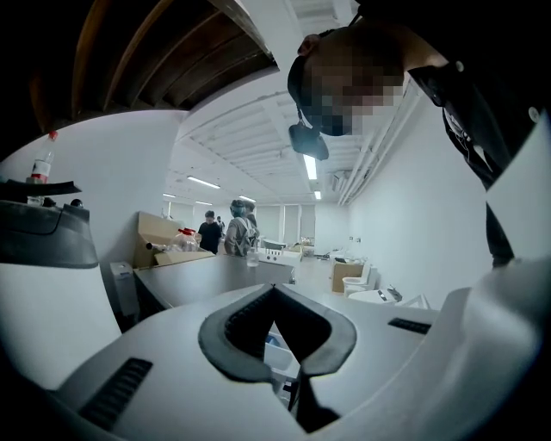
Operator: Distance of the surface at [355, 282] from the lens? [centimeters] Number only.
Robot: 199.3
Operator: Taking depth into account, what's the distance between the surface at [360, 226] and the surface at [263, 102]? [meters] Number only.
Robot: 3.796
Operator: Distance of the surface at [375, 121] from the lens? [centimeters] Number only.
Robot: 94.9
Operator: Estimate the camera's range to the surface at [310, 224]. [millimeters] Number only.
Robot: 4859
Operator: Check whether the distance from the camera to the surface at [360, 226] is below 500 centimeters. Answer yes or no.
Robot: Yes.
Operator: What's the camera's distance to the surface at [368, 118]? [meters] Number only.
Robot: 1.227
